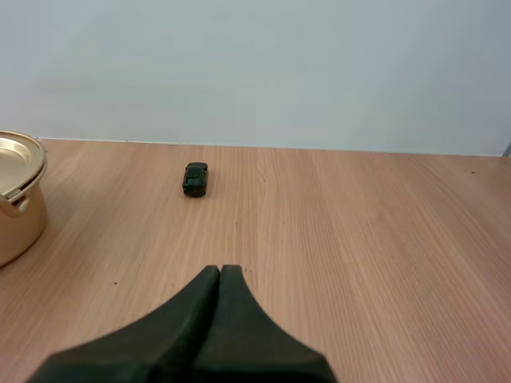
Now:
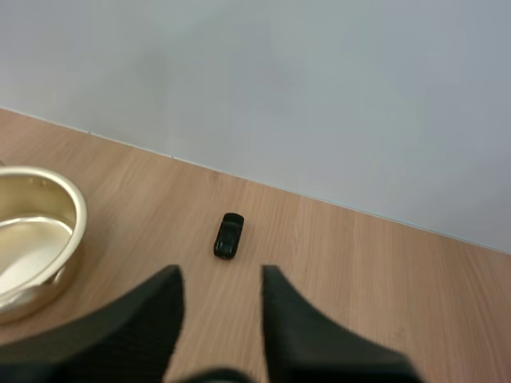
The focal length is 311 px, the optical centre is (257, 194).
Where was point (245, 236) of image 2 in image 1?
[212, 179]
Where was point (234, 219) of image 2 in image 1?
[197, 164]
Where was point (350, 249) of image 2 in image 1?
[314, 172]
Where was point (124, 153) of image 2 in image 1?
[76, 146]
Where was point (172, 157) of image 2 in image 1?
[127, 141]
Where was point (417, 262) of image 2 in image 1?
[377, 171]
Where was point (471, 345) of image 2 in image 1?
[444, 213]
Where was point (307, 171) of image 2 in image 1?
[256, 117]
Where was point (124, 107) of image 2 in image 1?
[71, 96]
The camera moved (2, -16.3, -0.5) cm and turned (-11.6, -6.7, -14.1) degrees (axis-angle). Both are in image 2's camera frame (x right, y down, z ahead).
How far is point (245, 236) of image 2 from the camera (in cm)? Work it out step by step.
In image 1: (212, 179)
Lens distortion: small
With the camera's turn undone = (212, 179) rotated by (11.6, 6.7, 14.1) degrees = (261, 109)
Parallax in y = 109 - 236 = -127 px
Pixels from centre = 109 - 194 = -85 px
Depth = (focal length * move down - pixels from centre * move ahead) / parallax = (311 * (-16.3) - (-85) * (-0.5)) / (-127) = (-5069.3 - 42.5) / (-127) = -5111.8 / (-127) = 40.3 cm
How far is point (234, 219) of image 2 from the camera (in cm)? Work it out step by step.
In image 1: (197, 164)
Lens distortion: small
With the camera's turn undone = (197, 164) rotated by (11.6, 6.7, 14.1) degrees = (249, 90)
Parallax in y = 90 - 219 = -129 px
Pixels from centre = 90 - 194 = -104 px
Depth = (focal length * move down - pixels from centre * move ahead) / parallax = (311 * (-16.3) - (-104) * (-0.5)) / (-129) = (-5069.3 - 52) / (-129) = -5121.3 / (-129) = 39.7 cm
